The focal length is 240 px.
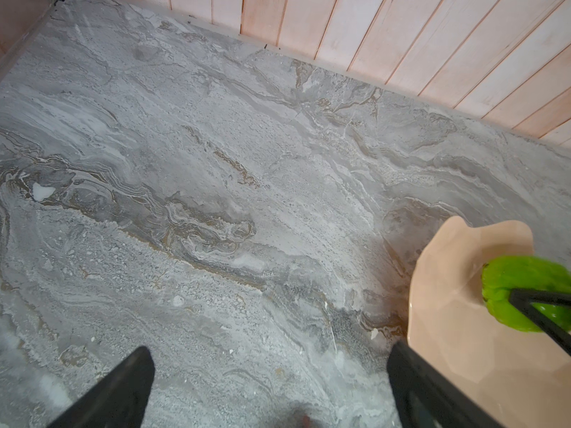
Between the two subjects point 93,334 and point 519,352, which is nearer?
point 93,334

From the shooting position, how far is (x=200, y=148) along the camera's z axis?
0.301 metres

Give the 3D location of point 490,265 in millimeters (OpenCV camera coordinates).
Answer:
(232, 55, 287)

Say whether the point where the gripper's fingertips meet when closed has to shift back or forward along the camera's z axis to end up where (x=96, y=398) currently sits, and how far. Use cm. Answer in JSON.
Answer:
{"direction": "back", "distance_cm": 2.8}

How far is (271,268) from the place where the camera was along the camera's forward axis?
0.270 metres

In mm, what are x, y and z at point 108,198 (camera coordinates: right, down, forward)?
(-194, -15, 251)

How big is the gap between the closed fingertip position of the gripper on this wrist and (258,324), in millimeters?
164

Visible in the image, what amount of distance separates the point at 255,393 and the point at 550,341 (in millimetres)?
341

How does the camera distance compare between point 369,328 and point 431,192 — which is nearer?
point 369,328

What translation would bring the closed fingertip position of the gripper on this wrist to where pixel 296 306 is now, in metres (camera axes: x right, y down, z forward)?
(0.017, 0.042, 0.170)

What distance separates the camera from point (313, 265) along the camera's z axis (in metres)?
0.284

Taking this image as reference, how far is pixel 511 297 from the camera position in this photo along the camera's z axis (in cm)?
25.6

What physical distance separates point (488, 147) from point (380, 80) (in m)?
0.216

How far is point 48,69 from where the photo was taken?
11.34 inches

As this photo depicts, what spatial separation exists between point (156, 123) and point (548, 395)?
20.87 inches

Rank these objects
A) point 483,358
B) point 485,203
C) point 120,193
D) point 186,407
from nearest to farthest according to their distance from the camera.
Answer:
1. point 186,407
2. point 120,193
3. point 483,358
4. point 485,203

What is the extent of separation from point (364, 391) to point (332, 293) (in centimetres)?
9.5

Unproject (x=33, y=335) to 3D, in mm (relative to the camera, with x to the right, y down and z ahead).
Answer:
(-223, 100, 195)

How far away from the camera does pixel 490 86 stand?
458 mm

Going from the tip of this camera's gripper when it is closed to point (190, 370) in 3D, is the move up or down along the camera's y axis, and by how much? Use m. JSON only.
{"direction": "down", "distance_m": 0.084}

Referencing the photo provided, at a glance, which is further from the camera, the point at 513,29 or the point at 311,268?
the point at 513,29

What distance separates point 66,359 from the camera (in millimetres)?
195

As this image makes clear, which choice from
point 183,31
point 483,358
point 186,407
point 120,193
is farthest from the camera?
point 183,31

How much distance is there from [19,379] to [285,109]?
1.291 ft

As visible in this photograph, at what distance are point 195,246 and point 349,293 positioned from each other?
7.16 inches

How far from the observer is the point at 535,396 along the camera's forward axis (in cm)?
27.1

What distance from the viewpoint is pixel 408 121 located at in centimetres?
41.8
